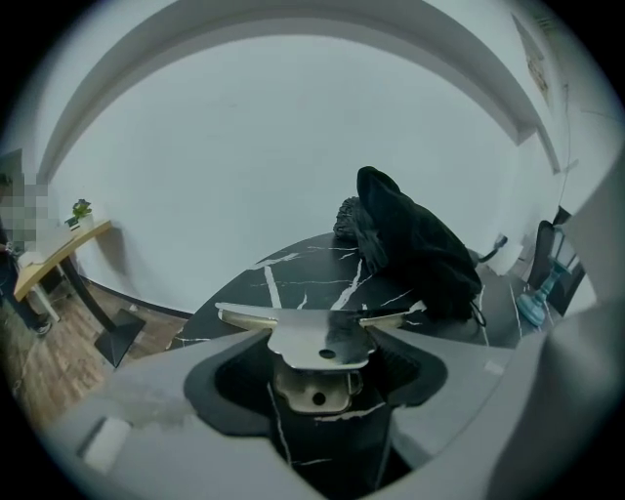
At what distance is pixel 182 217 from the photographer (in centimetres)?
46.4

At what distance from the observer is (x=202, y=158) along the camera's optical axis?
370 millimetres

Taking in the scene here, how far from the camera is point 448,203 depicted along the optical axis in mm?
464

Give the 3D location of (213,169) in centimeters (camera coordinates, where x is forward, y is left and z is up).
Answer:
(39.3, 33.2, 27.3)

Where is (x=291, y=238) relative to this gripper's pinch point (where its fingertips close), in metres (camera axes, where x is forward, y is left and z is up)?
(0.417, 0.091, 0.102)

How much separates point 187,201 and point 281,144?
40.2cm

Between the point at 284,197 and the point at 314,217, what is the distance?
120mm

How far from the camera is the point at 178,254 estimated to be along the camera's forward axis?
54.1 centimetres

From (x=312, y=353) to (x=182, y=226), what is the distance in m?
0.696

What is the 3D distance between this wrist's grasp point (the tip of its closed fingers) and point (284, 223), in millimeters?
433

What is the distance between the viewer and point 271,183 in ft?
1.413

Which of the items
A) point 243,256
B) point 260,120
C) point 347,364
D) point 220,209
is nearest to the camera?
point 347,364

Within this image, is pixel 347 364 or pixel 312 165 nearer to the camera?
pixel 347 364

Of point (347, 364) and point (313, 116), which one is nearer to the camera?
point (347, 364)

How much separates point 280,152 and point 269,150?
0.036m

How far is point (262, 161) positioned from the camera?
0.396 metres

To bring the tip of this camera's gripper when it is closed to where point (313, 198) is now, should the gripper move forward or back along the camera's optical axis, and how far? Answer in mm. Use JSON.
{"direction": "forward", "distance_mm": 351}

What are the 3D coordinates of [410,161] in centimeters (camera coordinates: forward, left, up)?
(39.6, -32.1, 30.3)

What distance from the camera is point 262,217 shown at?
1.593 feet

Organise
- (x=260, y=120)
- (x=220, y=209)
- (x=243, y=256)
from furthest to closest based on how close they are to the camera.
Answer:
(x=243, y=256)
(x=220, y=209)
(x=260, y=120)

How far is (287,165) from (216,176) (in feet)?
0.800

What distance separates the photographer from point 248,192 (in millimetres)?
442

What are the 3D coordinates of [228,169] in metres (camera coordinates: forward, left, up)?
(0.398, 0.277, 0.267)

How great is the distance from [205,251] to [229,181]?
12.68 inches

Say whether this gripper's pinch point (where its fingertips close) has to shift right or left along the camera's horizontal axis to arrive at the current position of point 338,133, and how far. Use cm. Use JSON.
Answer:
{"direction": "right", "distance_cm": 6.2}

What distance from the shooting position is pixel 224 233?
0.509 metres
